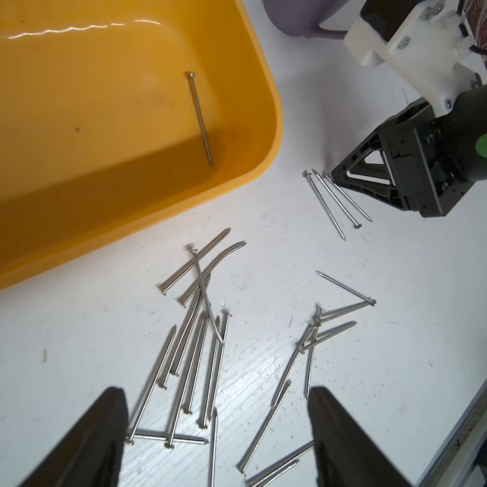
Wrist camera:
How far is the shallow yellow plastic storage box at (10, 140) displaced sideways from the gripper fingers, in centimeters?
Left 13.6 cm.
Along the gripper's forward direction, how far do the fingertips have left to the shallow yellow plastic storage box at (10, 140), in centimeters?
About 13.0 cm.
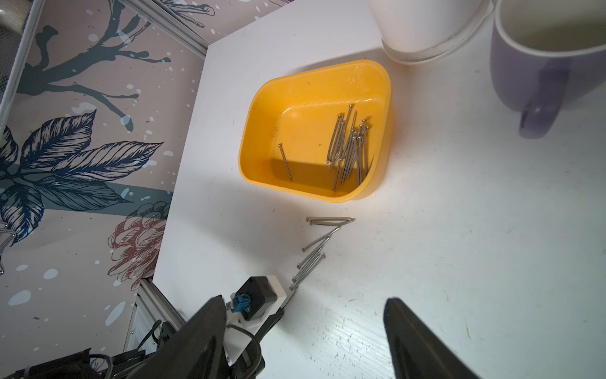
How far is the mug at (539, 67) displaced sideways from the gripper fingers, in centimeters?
Right 15.7 cm.
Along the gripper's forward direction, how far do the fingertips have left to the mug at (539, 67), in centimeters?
About 9.9 cm.
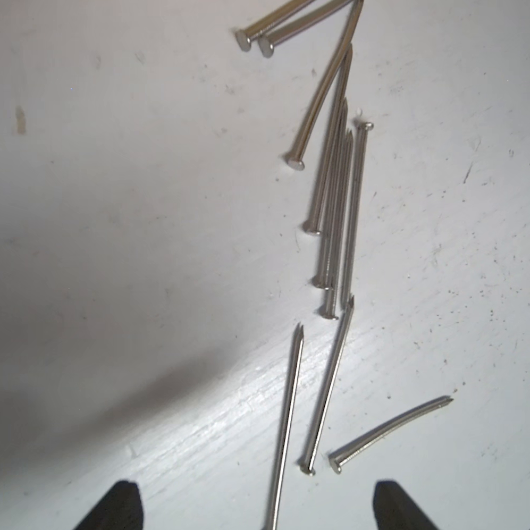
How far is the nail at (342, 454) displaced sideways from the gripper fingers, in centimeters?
Right 3.7 cm.
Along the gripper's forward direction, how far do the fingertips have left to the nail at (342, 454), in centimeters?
About 5.4 cm.
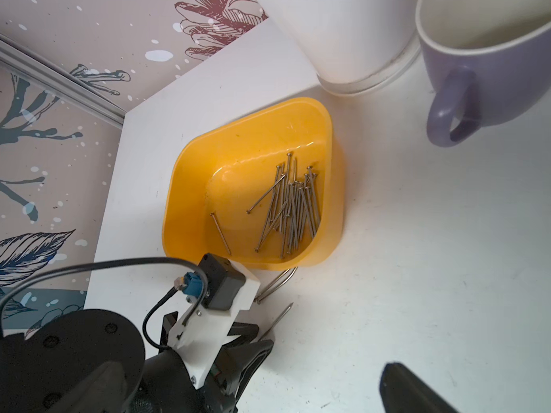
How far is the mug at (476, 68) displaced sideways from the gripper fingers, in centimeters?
Right 12.9 cm.
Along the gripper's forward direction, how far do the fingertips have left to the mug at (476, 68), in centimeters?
About 11.4 cm.
